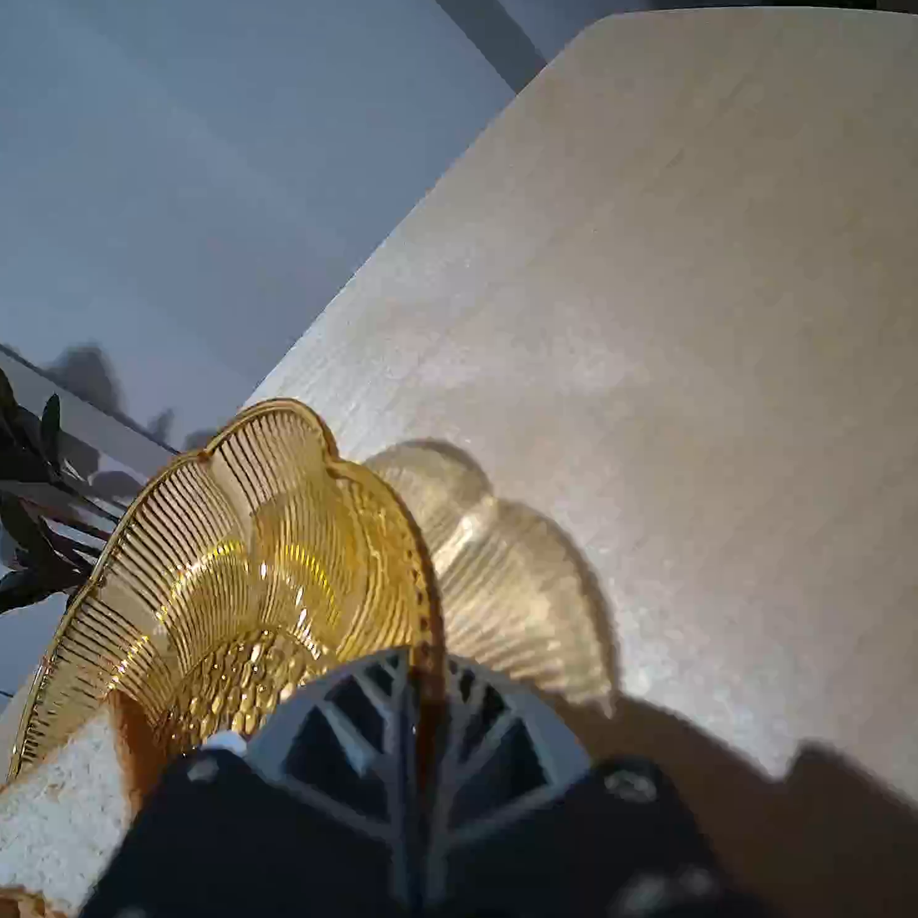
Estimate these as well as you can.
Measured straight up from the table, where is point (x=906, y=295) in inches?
0.0
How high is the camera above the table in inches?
3.9
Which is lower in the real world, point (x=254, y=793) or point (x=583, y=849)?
point (x=583, y=849)
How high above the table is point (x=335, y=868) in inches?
2.1
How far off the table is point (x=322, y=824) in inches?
2.0
